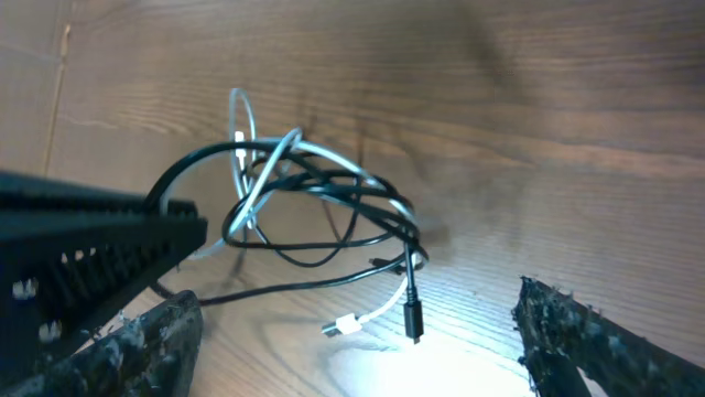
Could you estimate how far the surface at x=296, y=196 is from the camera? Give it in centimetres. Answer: approx. 40.7 centimetres
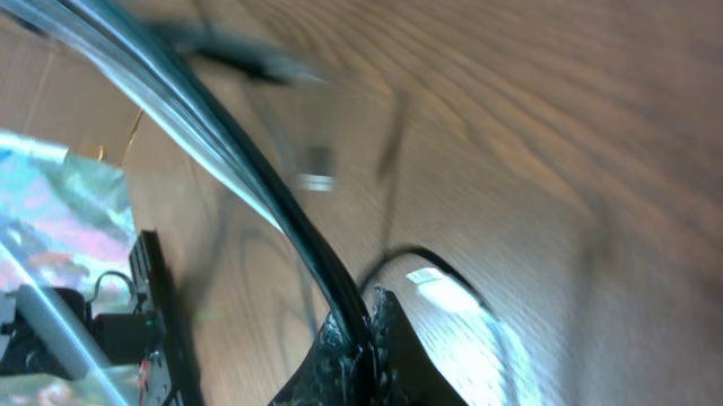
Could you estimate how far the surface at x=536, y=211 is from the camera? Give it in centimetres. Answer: approx. 21.3 centimetres
